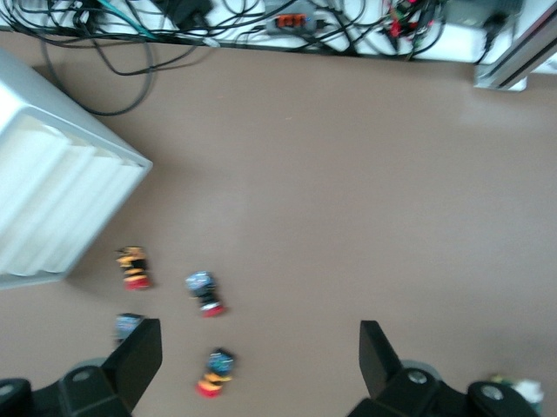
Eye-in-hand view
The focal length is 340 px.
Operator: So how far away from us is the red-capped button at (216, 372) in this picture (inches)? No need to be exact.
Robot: About 22 inches.
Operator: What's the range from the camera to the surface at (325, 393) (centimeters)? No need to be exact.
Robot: About 58 centimeters.
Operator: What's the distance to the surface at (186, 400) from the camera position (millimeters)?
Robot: About 600 millimeters.
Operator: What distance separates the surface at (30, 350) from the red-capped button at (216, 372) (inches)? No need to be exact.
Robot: About 15 inches.
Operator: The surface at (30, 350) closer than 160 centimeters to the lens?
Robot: Yes.
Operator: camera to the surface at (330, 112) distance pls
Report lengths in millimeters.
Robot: About 615 millimeters.
